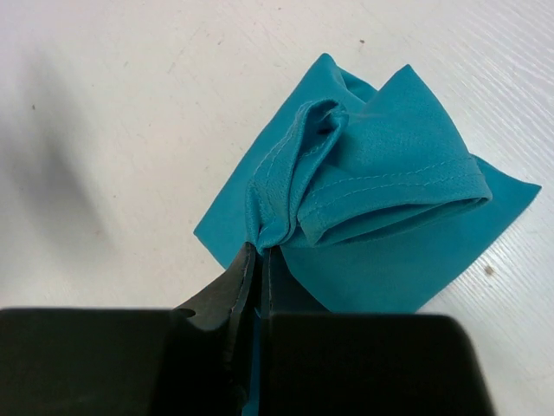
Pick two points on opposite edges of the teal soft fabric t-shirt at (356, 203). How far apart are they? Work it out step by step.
Actual span ≈ 19.2 cm
Edges: (269, 122), (444, 285)
Span in pixels = √((444 - 269)² + (285 - 122)²) = 239 px
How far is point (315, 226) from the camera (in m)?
0.127
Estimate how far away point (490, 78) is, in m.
0.249
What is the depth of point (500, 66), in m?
0.247
